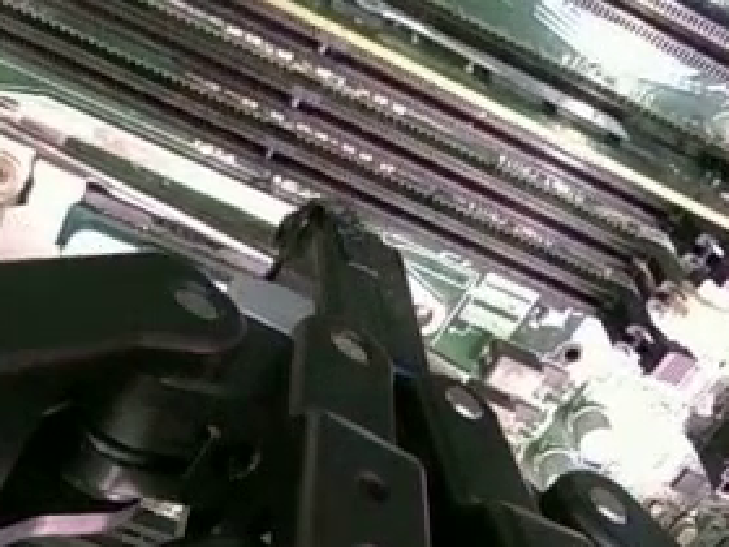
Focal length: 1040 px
**How much extra distance from the camera does the spot at 594,53 have compared with the spot at 235,431 in meters?**
0.068

**How much extra distance from the camera does the spot at 404,191 have compared with the spot at 436,63 in meters?**
0.035

**How much extra distance from the camera does the spot at 11,227 have compared with the spot at 360,256 in meters?**
0.030

**What's the distance from my viewpoint to the spot at 717,50 in meters?**
0.171

